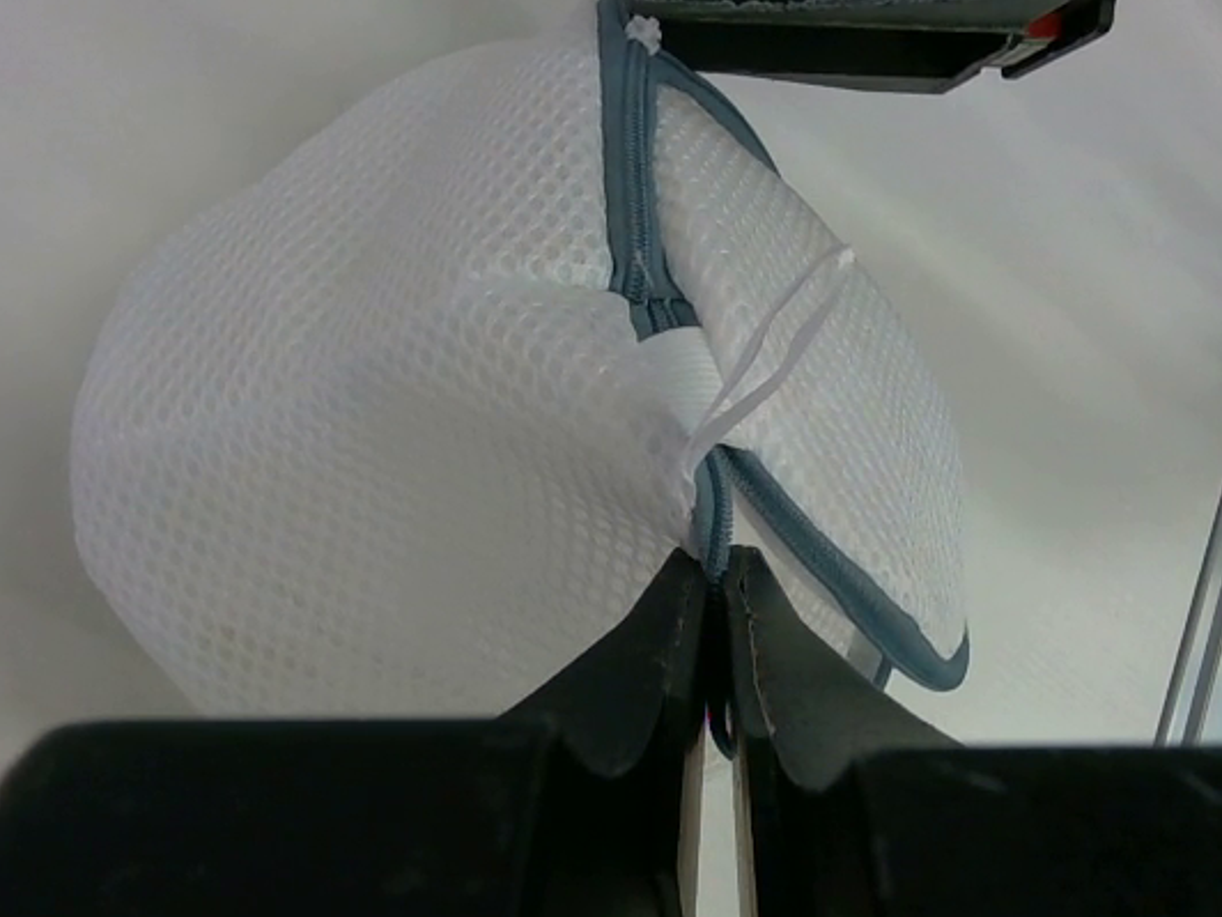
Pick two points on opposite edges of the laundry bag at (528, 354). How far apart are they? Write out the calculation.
Physical size ≈ 16.3 cm
Endpoints: (89, 378), (905, 334)
Size in pixels = sqrt((905 - 89)^2 + (378 - 334)^2) = 817 px
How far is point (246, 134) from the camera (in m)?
0.268
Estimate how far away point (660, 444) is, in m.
0.138
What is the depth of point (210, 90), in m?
0.266
